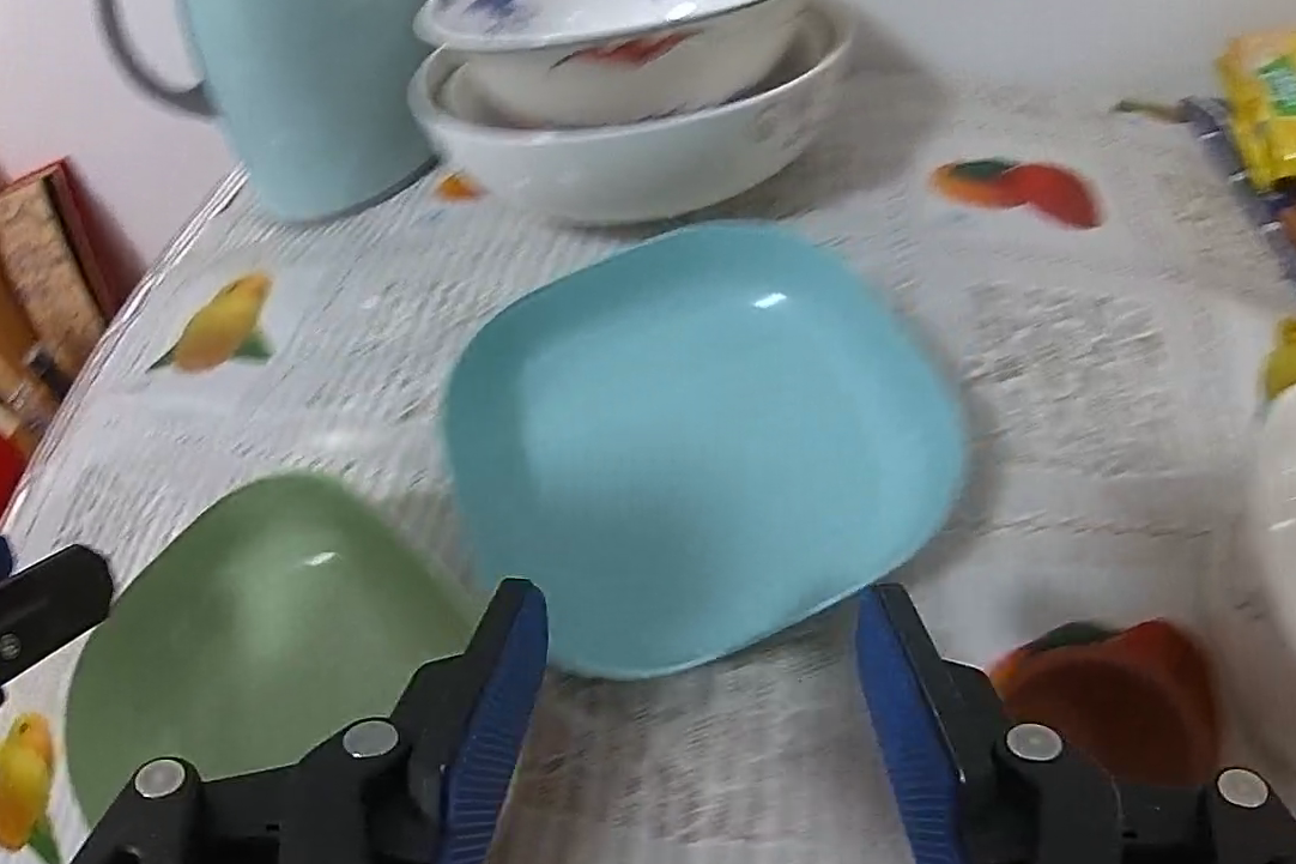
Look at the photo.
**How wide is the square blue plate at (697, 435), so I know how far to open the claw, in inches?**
roughly 5.5 in

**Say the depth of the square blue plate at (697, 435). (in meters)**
The square blue plate at (697, 435) sits about 0.232 m away.

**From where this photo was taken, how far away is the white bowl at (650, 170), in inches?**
About 10.1 in.

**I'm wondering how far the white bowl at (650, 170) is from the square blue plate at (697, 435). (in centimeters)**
About 9.9 cm apart.

